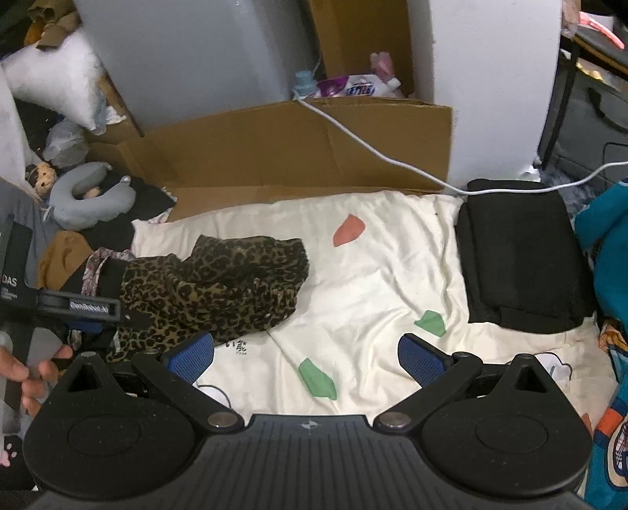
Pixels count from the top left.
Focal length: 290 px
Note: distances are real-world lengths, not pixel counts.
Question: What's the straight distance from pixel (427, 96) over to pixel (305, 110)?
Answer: Estimated: 23.5cm.

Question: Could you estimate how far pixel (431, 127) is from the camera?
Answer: Depth: 44.8cm.

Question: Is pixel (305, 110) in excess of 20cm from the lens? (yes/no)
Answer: yes

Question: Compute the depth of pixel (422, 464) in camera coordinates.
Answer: Somewhere near 4.3cm.

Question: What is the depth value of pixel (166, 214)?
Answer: That's 73.4cm.

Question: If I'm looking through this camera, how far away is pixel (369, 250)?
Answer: Depth: 52.8cm.

